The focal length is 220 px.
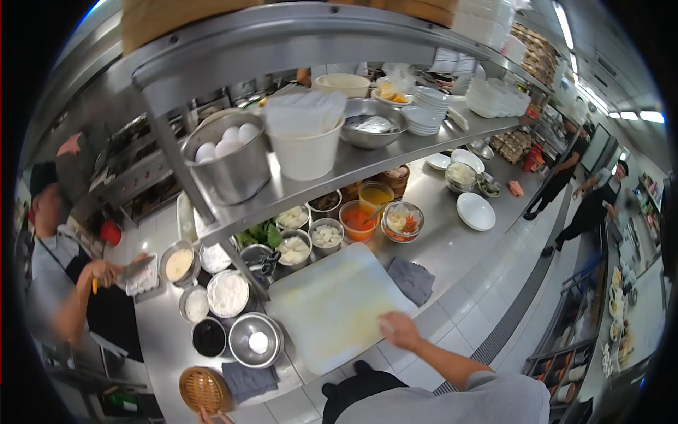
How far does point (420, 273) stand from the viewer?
76.3 centimetres

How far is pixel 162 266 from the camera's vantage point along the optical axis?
22.06 inches

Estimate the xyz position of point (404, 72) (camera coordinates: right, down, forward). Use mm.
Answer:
(163, -425, 473)

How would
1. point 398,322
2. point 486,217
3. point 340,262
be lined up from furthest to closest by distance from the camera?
point 486,217 → point 340,262 → point 398,322

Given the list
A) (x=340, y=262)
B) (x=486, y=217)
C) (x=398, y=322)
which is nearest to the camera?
(x=398, y=322)

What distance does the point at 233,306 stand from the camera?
0.579 metres

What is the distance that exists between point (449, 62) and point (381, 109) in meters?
0.194

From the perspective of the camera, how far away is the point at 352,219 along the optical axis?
2.774 ft

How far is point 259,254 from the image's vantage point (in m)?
0.706

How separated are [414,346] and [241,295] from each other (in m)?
0.547

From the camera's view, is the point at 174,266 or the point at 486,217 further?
the point at 486,217

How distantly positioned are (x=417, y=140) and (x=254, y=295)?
27.82 inches

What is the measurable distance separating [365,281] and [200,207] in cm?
56.2

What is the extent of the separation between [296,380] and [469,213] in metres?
0.969

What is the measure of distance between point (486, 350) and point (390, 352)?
82.4 centimetres

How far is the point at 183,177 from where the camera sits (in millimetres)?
236

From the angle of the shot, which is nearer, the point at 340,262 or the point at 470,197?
the point at 340,262

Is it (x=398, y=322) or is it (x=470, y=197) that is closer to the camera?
(x=398, y=322)

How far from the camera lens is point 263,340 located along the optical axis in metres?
0.552

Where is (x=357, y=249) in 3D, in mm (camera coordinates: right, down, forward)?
(44, 82, 784)

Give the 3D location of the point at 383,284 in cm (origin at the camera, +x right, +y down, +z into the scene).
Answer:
(12.8, 19.7, 71.7)

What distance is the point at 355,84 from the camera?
1.637 ft

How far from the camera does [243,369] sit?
1.653 feet
